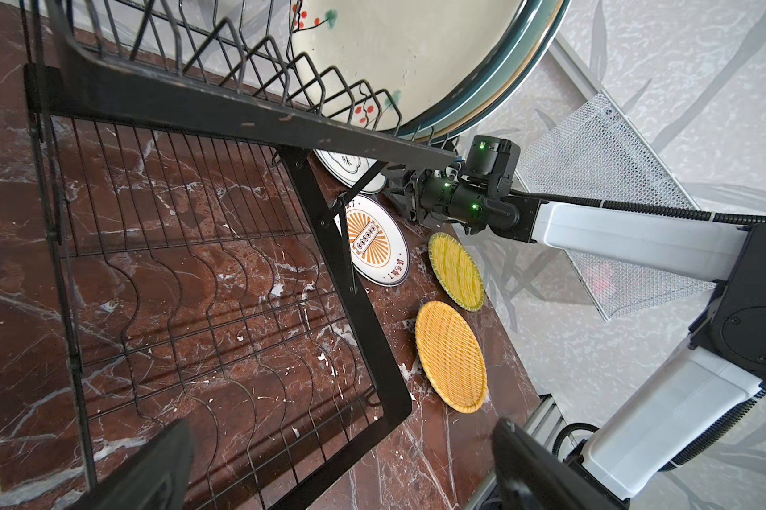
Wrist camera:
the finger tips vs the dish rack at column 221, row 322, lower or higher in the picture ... lower
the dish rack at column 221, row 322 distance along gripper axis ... 0.205 meters
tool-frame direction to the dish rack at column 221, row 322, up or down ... down
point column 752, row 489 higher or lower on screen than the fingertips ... lower
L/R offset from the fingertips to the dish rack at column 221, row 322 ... left: 0.133 meters
